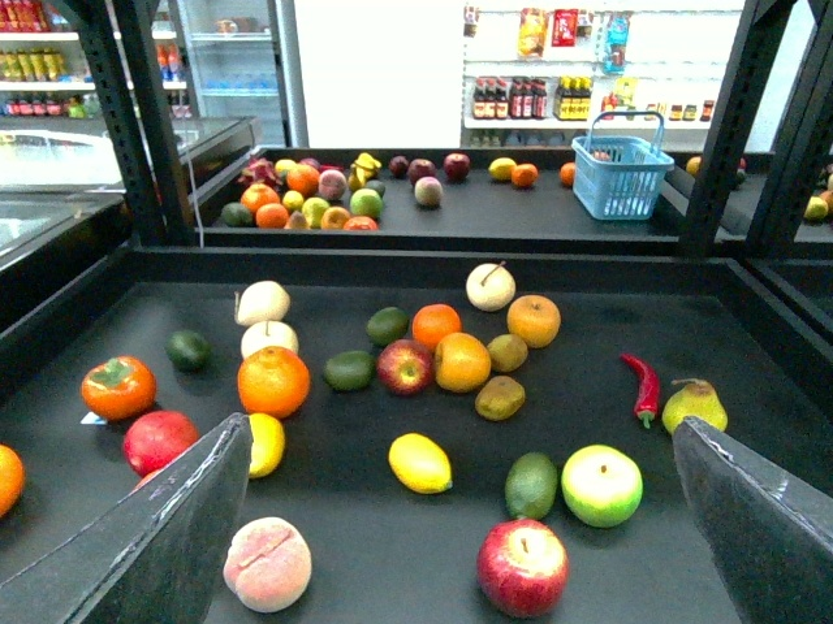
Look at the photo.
I'm curious how wide the lemon is.

88mm.

Estimate depth: the lemon.

602mm.

Compare the depth of the red chilli and the green apple at (599, 485); which is closer to the camera?

The green apple.

The avocado or the blue basket, farther from camera?

The blue basket.

